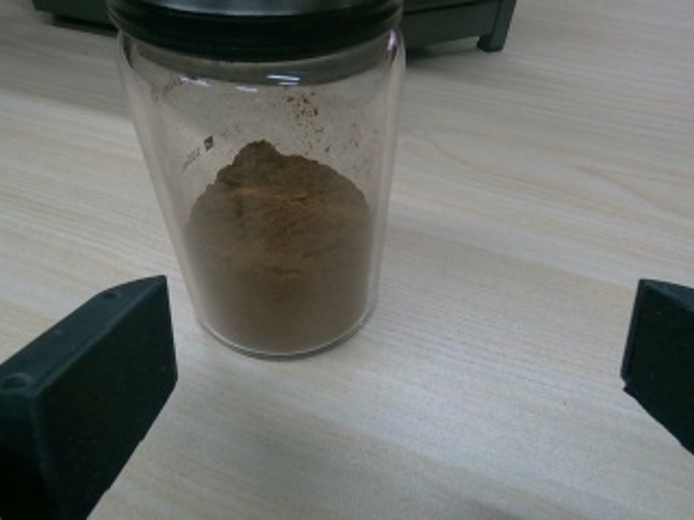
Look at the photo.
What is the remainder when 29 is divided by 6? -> The remainder is 5.
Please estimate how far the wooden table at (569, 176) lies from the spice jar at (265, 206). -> Roughly 21.4 cm in a straight line.
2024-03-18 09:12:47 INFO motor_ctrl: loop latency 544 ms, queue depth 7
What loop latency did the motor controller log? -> 544 ms
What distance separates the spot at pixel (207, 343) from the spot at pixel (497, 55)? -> Straight line: 34.7 cm.
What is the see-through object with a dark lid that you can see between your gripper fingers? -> Jar
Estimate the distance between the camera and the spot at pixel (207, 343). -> 18.9 cm.
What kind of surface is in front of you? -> It is a pale surface with a light wood grain pattern.
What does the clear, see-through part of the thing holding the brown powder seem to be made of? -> It seems to be made of clear glass or a similar transparent plastic.
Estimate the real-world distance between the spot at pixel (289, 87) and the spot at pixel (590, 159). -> ~24.5 cm
